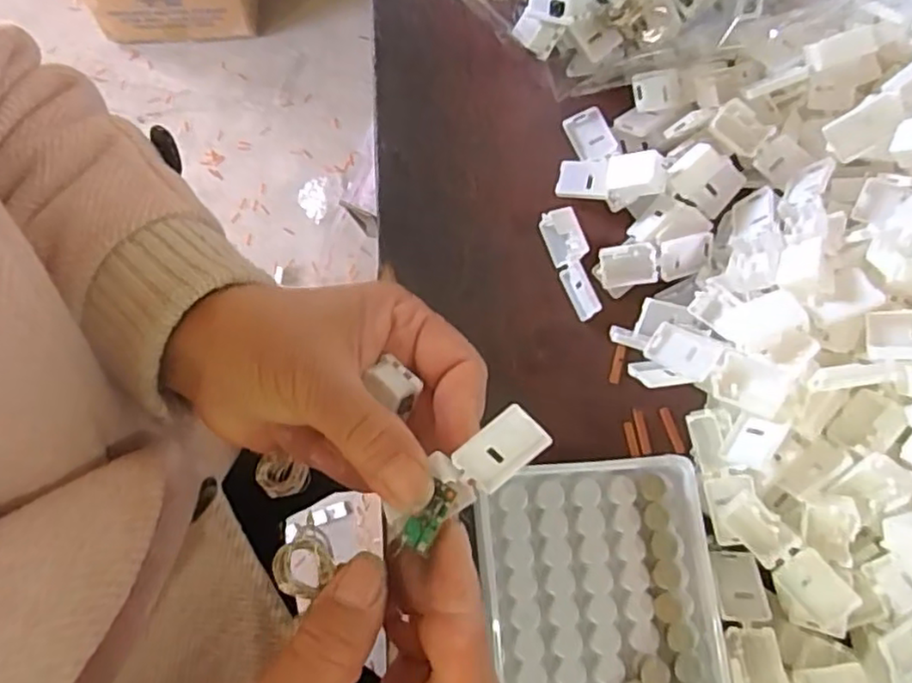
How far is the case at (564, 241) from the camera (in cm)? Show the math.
Edge pixels: (552, 210), (574, 261)
True size ≈ 2.8 cm
Apparent size = √((574 − 552)² + (261 − 210)²) = 56 px
Focal length ≈ 670 px
Distance from the camera = focal length × true size ÷ apparent size = 670 × 2.8 ÷ 56 = 33.5 cm
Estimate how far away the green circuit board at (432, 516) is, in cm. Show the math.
Edge pixels: (449, 482), (406, 548)
True size ≈ 2.4 cm
Apparent size = √((449 − 406)² + (548 − 482)²) = 79 px
Distance from the camera = focal length × true size ÷ apparent size = 670 × 2.4 ÷ 79 = 20.4 cm
